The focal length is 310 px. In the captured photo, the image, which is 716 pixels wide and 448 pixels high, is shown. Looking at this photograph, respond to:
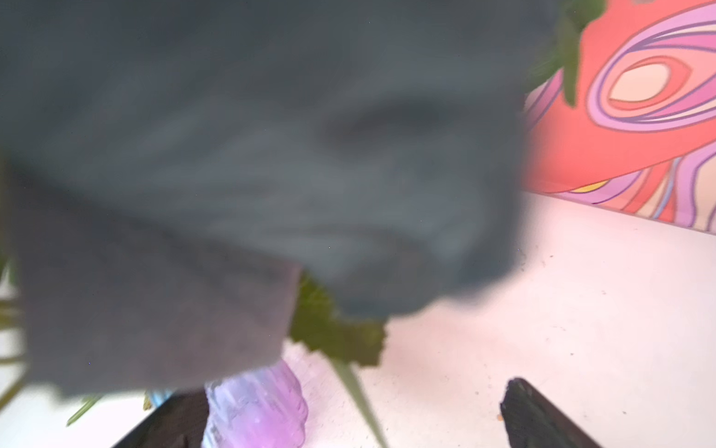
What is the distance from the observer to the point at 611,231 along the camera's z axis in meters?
0.489

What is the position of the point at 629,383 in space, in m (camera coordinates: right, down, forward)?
(0.284, 0.156, 0.330)

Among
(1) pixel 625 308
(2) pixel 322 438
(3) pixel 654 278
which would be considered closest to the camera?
(2) pixel 322 438

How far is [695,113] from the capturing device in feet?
1.444

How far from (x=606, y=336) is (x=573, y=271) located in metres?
0.091

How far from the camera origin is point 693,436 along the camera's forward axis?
29.6cm

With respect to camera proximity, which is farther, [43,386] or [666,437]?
[666,437]

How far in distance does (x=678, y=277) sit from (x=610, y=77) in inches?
10.94

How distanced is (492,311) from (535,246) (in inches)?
5.69

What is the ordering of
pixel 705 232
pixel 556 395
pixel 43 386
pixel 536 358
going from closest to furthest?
1. pixel 43 386
2. pixel 556 395
3. pixel 536 358
4. pixel 705 232

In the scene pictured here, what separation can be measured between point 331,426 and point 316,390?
0.117 feet

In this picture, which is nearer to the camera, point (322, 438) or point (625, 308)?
point (322, 438)

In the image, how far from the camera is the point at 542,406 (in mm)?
81

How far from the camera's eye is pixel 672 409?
12.29 inches

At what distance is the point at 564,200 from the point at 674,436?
34.1cm

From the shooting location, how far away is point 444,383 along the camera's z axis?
32.9 centimetres

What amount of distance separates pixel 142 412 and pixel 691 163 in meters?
0.782

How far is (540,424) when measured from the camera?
0.080m

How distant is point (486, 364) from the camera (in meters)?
0.343

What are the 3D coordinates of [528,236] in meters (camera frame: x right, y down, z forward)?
(0.263, 0.018, 0.481)

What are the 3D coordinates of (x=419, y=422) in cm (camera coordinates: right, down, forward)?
(5.9, 18.0, 30.4)

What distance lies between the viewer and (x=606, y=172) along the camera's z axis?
1.723 ft

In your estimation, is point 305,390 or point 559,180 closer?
point 305,390
